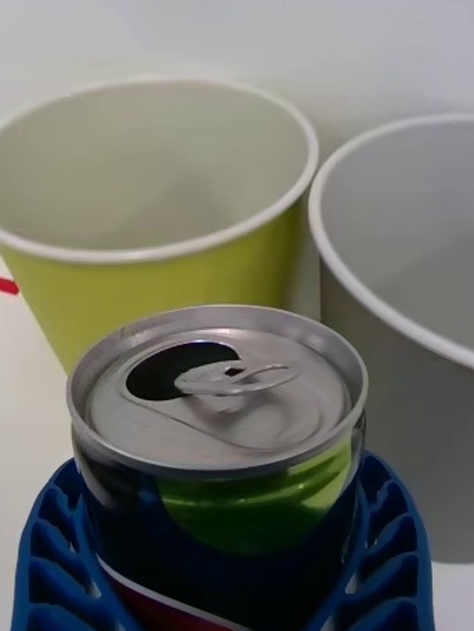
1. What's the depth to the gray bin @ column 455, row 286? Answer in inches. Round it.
16in.
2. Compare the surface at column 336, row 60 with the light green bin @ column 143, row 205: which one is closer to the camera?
The surface at column 336, row 60.
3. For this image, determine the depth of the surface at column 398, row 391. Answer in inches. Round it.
10in.
